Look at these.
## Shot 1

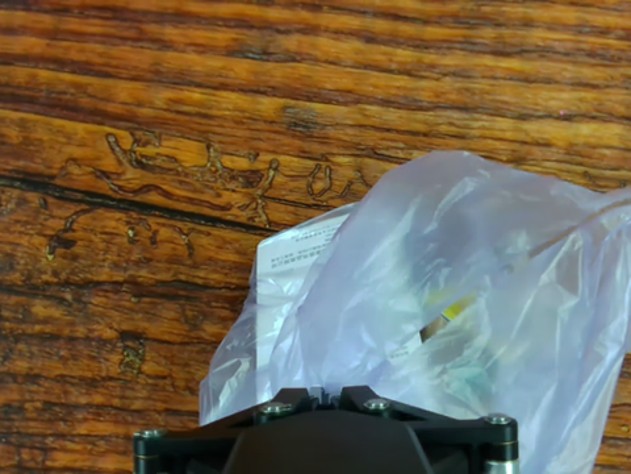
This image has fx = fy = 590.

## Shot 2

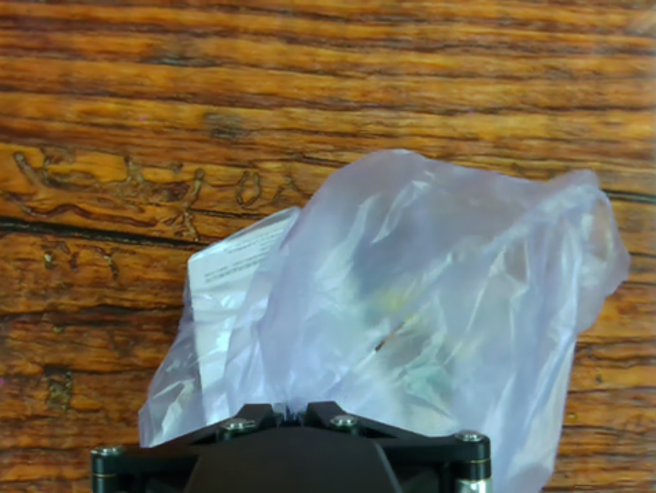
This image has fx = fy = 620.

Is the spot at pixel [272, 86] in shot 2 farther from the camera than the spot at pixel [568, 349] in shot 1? yep
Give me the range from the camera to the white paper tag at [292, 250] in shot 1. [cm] 41.9 cm
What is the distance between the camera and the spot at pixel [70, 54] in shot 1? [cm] 46.5 cm
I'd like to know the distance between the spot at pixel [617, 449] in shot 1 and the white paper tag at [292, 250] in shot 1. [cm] 27.4 cm
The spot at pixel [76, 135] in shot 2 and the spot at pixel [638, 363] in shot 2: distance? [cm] 43.9 cm
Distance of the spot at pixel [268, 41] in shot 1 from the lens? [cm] 45.6 cm
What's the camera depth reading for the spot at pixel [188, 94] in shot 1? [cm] 45.8 cm
